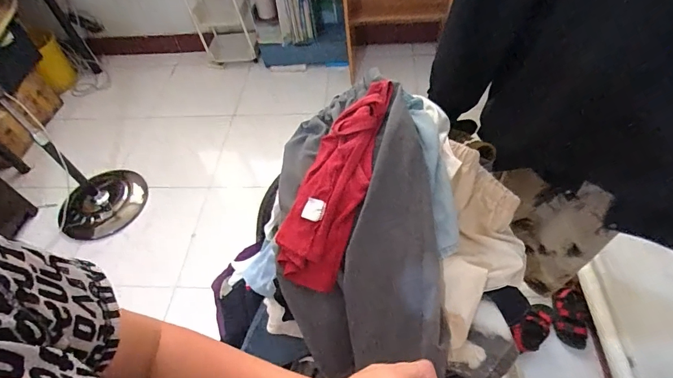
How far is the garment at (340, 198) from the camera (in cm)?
65.5
